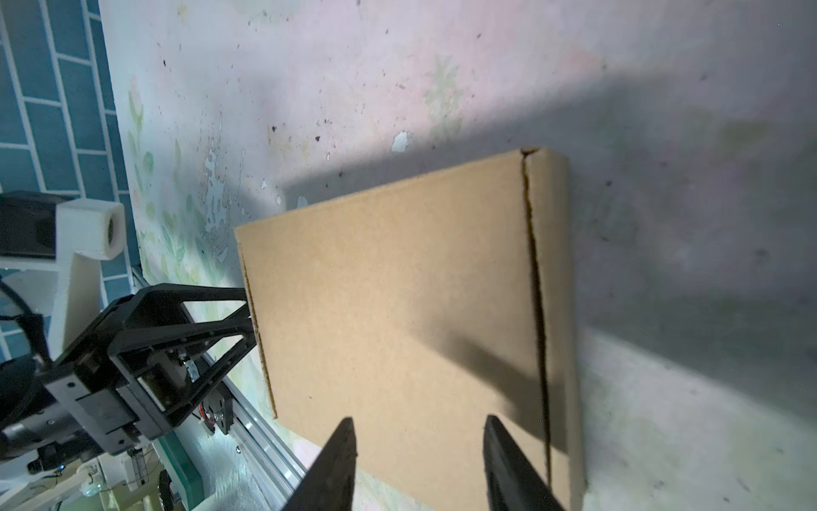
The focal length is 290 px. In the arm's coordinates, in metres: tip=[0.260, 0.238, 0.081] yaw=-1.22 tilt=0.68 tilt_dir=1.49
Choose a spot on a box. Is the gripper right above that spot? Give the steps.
Box: at (409, 282)
Going straight down, the gripper lands at: (455, 387)
Error right in the image ≈ -0.021 m
Error up in the image ≈ 0.039 m
Image right, in the arm's axes = (cos(yaw), sin(yaw)) = (cos(-1.22), sin(-1.22)) = (0.344, -0.939)
Image up, in the arm's axes = (-sin(yaw), cos(yaw)) = (0.939, 0.344)
Move = error right × image right + error up × image up = -0.021 × (0.344, -0.939) + 0.039 × (0.939, 0.344) = (0.029, 0.033) m
Goal = tip + move = (0.260, 0.238) + (0.029, 0.033) = (0.289, 0.271) m
Distance to move = √(0.029² + 0.033²) = 0.044 m
Lined up (within 0.02 m)? 0.044 ≥ 0.02, so no
